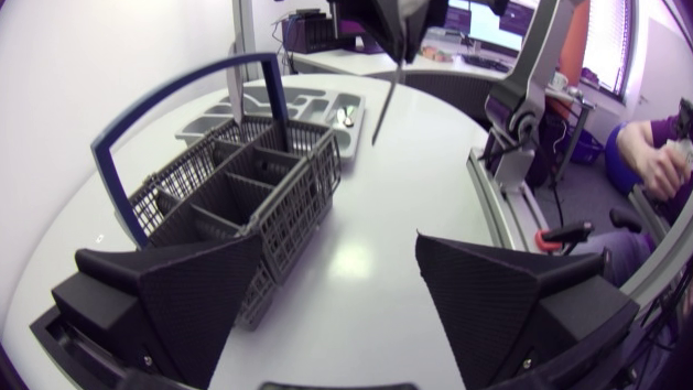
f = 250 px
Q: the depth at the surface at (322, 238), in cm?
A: 30.8
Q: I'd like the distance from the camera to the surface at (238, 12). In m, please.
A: 0.648
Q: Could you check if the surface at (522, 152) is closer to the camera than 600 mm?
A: Yes.
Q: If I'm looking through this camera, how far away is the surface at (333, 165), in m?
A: 0.293
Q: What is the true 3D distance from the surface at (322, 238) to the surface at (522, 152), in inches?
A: 12.0
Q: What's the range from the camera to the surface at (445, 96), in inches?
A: 79.2
